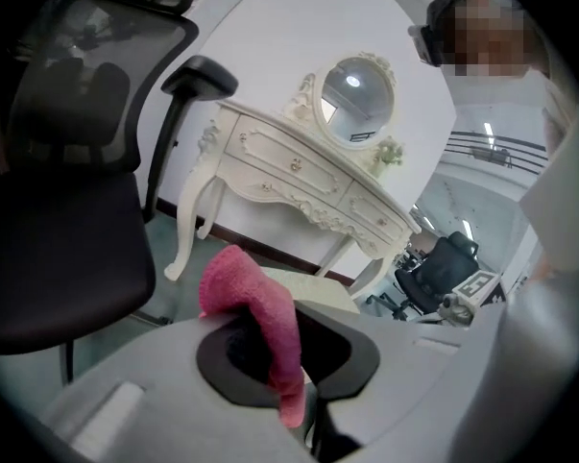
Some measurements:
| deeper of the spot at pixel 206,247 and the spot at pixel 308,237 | The spot at pixel 308,237 |
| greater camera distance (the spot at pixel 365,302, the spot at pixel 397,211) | The spot at pixel 365,302 |
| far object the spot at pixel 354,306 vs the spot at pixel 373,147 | The spot at pixel 373,147 |
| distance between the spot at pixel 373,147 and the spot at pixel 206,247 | 123.8 cm |
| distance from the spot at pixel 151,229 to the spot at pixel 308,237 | 106.7 cm |
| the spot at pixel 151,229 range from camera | 68.0 cm |
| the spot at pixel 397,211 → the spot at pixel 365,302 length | 113.6 cm |
